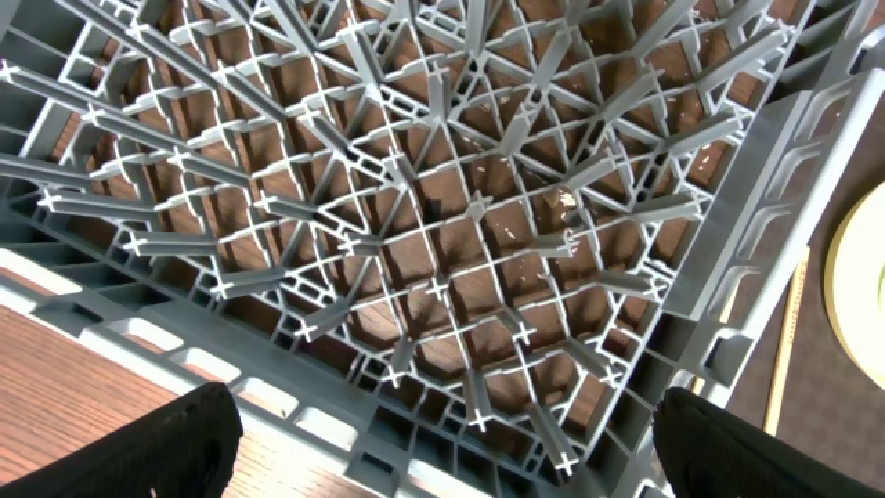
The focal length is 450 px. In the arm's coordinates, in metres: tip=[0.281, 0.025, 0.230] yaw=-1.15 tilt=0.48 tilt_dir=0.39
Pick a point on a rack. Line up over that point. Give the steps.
Rack: at (457, 208)
Spot straight below the gripper: (438, 303)
Gap right in the image ≈ 0.013 m
Gap up in the image ≈ 0.071 m
Image right, in the arm's axes = (cos(yaw), sin(yaw)) = (cos(-1.15), sin(-1.15)) = (0.408, -0.913)
Image up, in the arm's axes = (-sin(yaw), cos(yaw)) = (0.913, 0.408)
Move = gap right · image right + gap up · image up = 0.013 · (0.408, -0.913) + 0.071 · (0.913, 0.408) = (0.070, 0.017) m
New position = tip + move = (0.281, 0.025) + (0.070, 0.017) = (0.351, 0.042) m
Distance to move = √(0.070² + 0.017²) = 0.072 m
Already lined up (within 0.02 m)? 0.072 ≥ 0.02, so no
